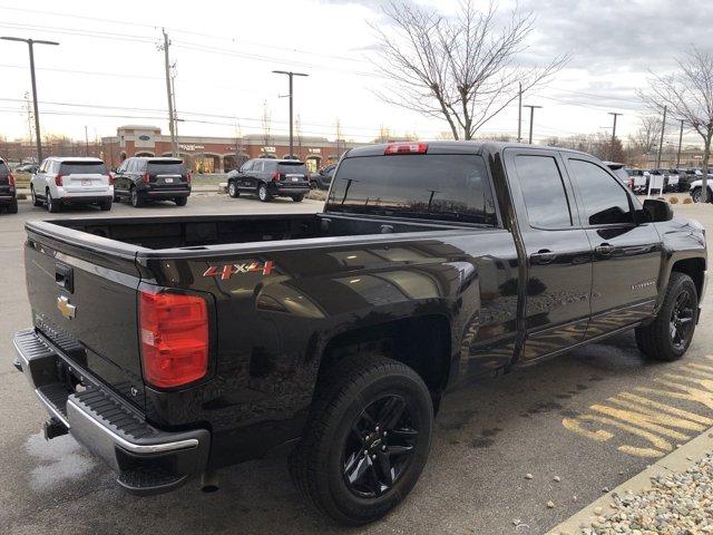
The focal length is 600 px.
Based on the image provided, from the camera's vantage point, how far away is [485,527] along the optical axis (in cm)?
288

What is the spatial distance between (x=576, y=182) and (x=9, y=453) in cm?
405

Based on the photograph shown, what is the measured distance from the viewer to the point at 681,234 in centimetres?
510

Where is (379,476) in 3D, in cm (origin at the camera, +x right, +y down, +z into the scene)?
(11, 103, 294)

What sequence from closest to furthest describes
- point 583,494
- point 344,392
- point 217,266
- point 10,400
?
point 217,266, point 344,392, point 583,494, point 10,400

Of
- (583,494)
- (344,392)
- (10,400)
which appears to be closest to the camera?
(344,392)

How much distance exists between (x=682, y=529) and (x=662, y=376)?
8.31 feet

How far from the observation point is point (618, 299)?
4406mm

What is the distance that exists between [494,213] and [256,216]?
182 centimetres

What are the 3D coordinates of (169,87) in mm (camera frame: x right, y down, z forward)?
(-11646, -11229, 37250)

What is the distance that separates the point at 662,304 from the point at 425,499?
303 cm

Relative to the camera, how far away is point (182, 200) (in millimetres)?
22266

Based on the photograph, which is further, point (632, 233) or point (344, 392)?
point (632, 233)

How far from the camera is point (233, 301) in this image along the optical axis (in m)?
2.28

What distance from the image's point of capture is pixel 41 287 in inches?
128

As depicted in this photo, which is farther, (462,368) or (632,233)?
(632,233)

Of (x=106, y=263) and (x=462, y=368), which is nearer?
(x=106, y=263)

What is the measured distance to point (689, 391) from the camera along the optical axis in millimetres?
4617

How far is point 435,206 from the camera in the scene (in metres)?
3.93

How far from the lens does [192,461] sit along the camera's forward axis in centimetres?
227

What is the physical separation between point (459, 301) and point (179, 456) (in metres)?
1.59

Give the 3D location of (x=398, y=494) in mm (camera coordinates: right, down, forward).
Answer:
(209, 1134, 2984)

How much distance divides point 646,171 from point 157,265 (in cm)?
4266
